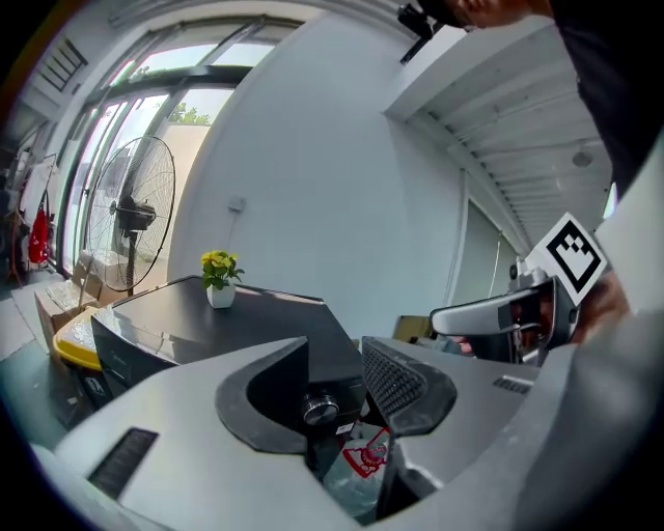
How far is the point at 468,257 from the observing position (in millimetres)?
1727

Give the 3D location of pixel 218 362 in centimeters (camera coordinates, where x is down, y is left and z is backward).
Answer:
(5.5, 6.5, -6.7)

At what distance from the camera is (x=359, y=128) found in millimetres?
962

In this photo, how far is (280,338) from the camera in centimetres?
32.1

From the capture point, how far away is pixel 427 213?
4.034 feet

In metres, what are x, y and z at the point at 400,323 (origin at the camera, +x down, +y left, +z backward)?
(0.499, -0.559, -1.222)

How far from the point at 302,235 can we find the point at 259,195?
0.356 metres

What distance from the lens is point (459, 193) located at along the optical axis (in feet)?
4.536

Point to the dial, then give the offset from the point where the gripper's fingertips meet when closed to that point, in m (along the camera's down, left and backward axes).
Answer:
[320,408], offset (0.179, 0.032, -0.089)

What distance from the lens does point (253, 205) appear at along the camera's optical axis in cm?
83.1

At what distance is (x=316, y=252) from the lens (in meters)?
0.972

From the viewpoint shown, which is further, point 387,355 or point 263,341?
point 263,341

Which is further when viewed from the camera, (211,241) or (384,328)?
(384,328)

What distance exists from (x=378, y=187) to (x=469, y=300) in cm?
216.3

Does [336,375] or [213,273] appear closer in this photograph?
[336,375]

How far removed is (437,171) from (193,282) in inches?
77.89

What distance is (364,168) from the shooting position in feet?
3.311

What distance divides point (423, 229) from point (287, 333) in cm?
132.5
